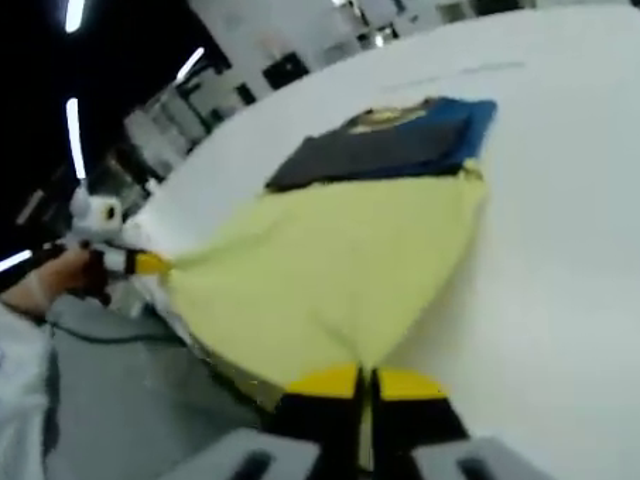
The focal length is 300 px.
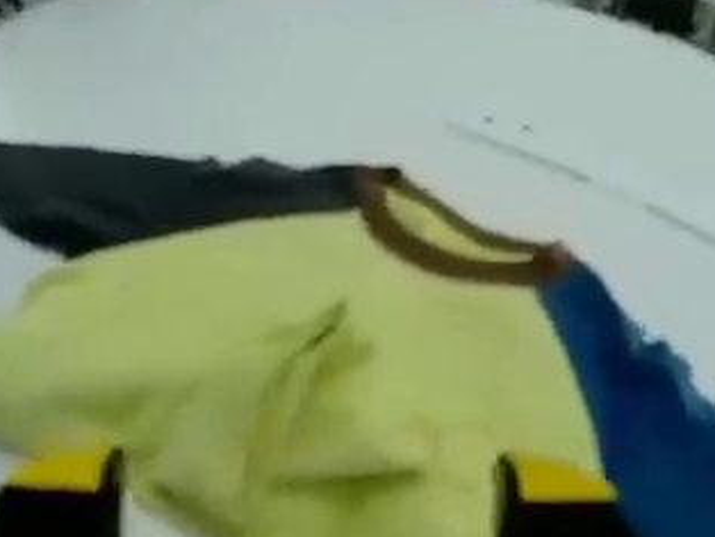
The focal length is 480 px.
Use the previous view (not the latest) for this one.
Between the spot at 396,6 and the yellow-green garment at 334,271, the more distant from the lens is the spot at 396,6.
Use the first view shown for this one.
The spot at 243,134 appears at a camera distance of 105cm.
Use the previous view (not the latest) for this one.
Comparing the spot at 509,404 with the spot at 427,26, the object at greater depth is the spot at 427,26.
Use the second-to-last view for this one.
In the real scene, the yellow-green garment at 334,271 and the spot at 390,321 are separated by 7cm, point to point.
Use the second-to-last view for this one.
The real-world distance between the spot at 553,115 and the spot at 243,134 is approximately 102cm.
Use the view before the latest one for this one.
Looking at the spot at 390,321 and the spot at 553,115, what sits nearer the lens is the spot at 390,321.
